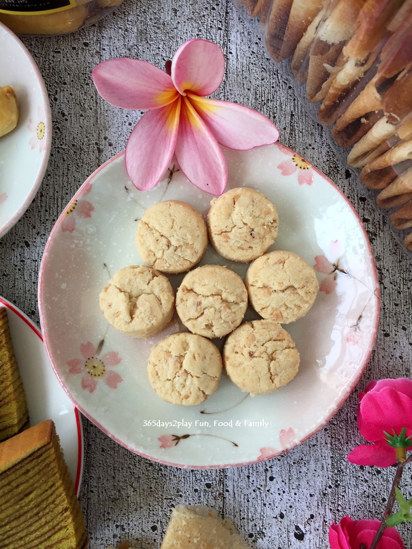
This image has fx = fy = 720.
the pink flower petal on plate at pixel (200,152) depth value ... 329 mm
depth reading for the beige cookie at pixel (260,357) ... 322 mm
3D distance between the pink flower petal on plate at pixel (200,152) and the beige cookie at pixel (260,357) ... 97 mm
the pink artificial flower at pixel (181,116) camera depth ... 328 mm
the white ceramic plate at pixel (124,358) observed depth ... 338 mm
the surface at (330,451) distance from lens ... 358 mm
